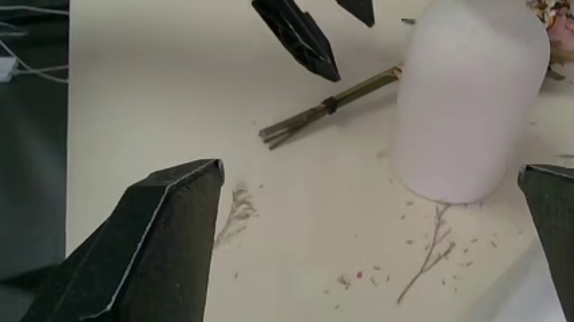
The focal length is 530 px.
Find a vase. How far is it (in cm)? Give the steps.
Position in the image: (475, 64)
Endpoints: (407, 52), (534, 99)
Size in the image = √((534 - 407)² + (99 - 52)²) = 135 px
Real size ≈ 7.4 cm
Depth = focal length × real size / size in the image = 530 × 7.4 / 135 = 29.1 cm
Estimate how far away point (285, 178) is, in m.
0.34
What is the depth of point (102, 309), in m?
0.06
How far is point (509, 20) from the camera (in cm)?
25.8
